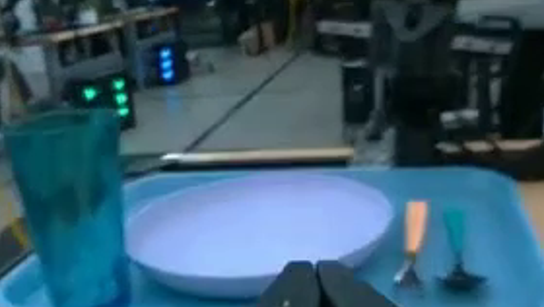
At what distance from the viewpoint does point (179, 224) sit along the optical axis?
0.63 meters

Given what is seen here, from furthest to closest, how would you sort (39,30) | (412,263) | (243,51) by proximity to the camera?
(243,51) → (39,30) → (412,263)

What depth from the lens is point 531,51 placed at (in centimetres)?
99.9

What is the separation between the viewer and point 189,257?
568 mm

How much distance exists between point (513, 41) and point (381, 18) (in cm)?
11.6

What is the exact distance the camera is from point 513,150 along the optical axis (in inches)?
29.15

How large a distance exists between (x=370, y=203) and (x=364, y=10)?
0.18m

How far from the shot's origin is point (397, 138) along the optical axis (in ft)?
2.50

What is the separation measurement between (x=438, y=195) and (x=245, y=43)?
5.58m

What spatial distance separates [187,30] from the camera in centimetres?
612.7

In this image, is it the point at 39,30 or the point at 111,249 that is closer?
the point at 111,249

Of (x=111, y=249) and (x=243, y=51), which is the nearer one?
(x=111, y=249)

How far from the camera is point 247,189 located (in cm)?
69.1

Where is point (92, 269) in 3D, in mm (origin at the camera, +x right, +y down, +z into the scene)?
(-141, 91, 487)

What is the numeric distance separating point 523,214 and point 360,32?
0.22 metres

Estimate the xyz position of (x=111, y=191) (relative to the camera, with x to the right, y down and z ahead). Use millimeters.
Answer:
(-125, 30, 489)

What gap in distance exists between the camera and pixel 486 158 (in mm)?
729

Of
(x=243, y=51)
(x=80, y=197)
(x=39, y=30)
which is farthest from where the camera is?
(x=243, y=51)

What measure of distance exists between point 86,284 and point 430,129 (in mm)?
441

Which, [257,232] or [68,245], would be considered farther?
[257,232]

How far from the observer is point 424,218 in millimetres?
604

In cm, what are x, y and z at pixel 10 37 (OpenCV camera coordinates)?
(-197.0, -86.8, 475.3)

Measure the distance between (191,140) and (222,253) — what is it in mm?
3775
